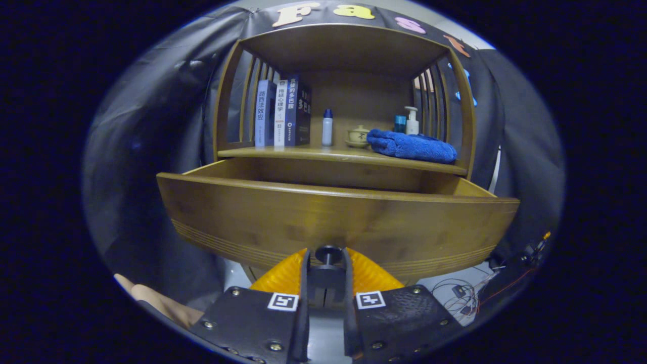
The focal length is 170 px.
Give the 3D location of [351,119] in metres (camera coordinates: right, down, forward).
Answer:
(0.083, -0.288, 0.550)

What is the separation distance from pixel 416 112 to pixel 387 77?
205 millimetres

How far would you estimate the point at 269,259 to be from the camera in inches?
6.52

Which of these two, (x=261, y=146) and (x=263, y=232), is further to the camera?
(x=261, y=146)

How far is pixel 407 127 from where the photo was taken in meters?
0.456

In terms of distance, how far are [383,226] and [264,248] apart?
0.128 meters

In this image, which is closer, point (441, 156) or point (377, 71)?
point (441, 156)

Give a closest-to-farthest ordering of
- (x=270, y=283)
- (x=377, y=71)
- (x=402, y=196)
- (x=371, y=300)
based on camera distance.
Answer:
1. (x=371, y=300)
2. (x=270, y=283)
3. (x=402, y=196)
4. (x=377, y=71)

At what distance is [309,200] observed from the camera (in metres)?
0.137

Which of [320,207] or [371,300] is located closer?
[371,300]

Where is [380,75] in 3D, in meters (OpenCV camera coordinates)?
(0.202, -0.501, 0.465)

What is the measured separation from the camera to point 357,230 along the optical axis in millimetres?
143

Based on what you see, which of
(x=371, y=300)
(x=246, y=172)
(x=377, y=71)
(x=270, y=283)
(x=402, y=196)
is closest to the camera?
(x=371, y=300)

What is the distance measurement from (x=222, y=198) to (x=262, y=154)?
0.518ft

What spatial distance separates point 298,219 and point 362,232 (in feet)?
0.195

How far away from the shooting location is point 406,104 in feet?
1.631

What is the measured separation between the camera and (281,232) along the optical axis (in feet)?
0.498

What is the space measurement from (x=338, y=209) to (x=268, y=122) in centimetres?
41.9

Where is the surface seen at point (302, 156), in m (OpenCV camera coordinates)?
(-0.044, -0.061, 0.272)

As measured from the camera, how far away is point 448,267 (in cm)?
15.3

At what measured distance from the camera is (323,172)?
44.1cm

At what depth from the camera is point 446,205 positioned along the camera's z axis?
128 millimetres

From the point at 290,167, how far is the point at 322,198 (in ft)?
1.082
